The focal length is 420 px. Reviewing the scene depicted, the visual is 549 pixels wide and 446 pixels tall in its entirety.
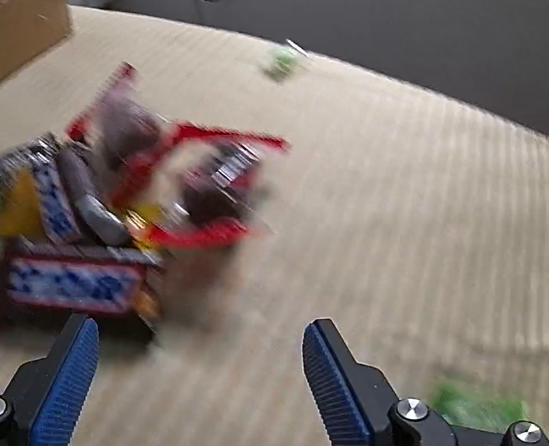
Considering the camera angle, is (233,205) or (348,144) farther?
(348,144)

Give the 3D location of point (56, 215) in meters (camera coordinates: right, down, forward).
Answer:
(-0.097, -0.003, 0.172)

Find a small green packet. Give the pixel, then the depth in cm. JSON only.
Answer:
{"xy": [479, 402], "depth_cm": 15.3}

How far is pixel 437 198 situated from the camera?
0.743 ft

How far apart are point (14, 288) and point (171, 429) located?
8.4cm

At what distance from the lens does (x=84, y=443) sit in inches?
5.06

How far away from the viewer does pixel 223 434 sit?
14.0 cm

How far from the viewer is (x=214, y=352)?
0.161 metres

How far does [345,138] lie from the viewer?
0.250 m

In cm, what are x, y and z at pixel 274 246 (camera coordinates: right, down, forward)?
(0.0, 1.1, 19.7)

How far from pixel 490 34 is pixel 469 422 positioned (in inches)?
22.31

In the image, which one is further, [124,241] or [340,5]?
[340,5]

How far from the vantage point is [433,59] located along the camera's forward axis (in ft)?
1.927

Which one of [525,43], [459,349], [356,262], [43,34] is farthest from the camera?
[525,43]

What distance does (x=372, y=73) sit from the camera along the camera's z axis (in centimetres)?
30.2

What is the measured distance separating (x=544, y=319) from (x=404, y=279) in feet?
0.273

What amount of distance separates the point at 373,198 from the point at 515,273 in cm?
8.9

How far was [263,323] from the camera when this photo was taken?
0.172m
